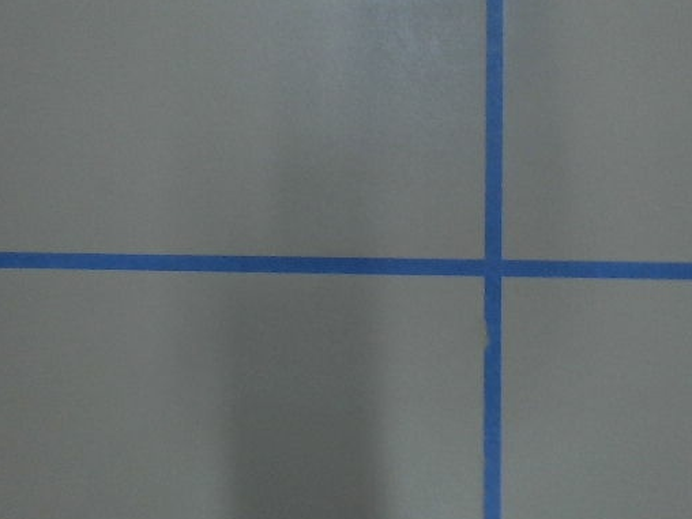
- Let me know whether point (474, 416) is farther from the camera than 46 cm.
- no
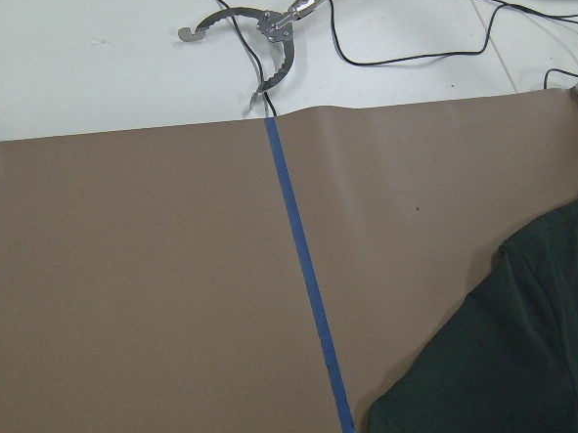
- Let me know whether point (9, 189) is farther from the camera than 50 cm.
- no
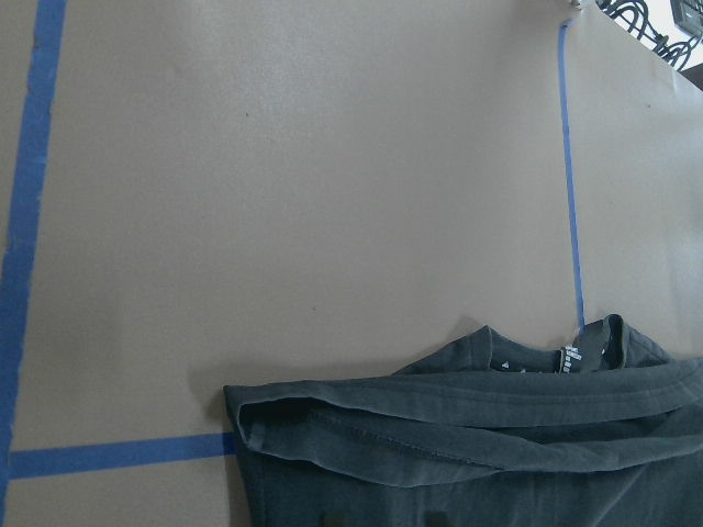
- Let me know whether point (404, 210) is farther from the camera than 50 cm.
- no
